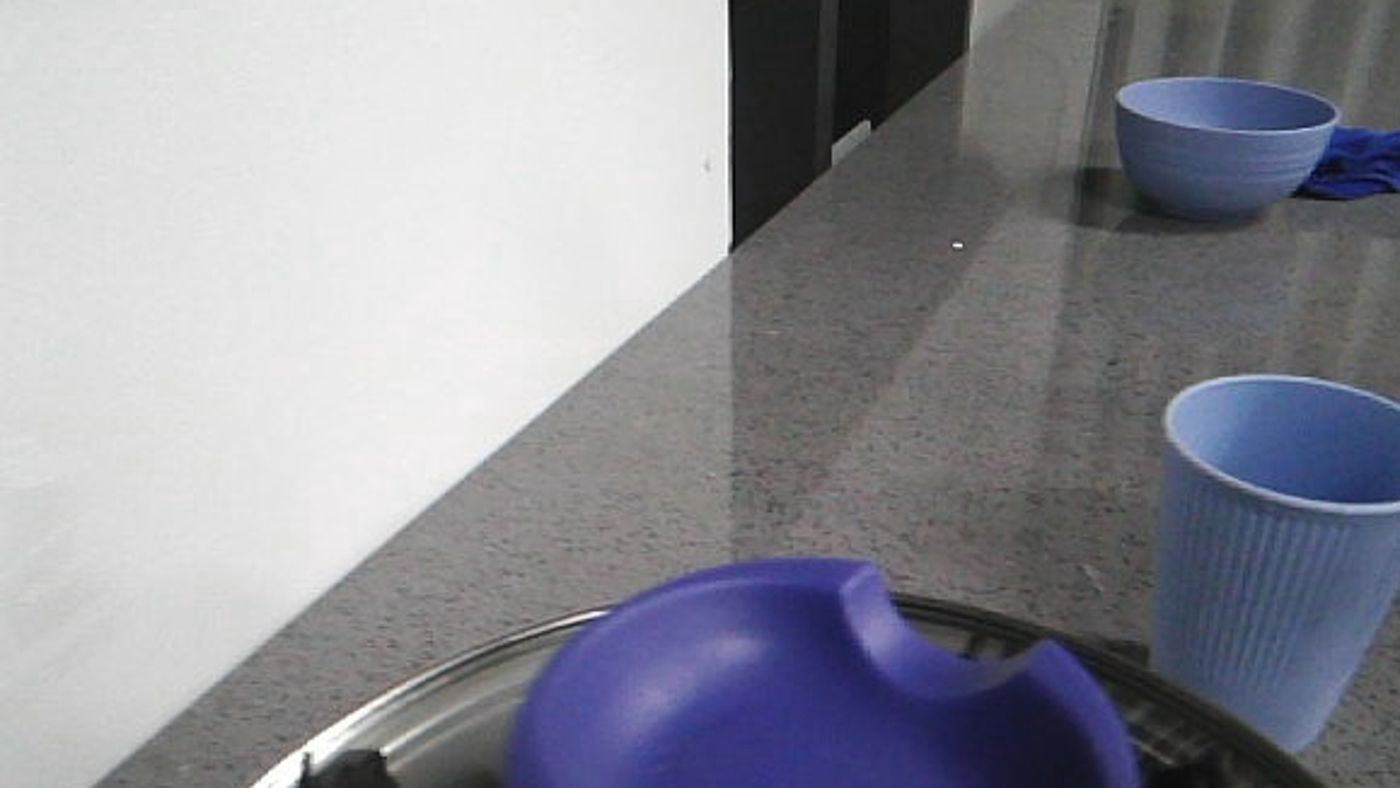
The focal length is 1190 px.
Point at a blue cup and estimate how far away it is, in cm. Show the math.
Pixel: (1335, 516)
Opposite edges: (1163, 478), (1391, 601)
Size in the image = sqrt((1391 - 1163)**2 + (601 - 478)**2) = 259 px
Physical size ~ 7.4 cm
Depth = focal length * physical size / size in the image = 1190 * 7.4 / 259 = 34.0 cm
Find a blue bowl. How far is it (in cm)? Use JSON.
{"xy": [1212, 146], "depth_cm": 76.4}
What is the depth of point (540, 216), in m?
0.54
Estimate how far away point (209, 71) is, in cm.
34.7
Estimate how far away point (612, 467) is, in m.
0.53
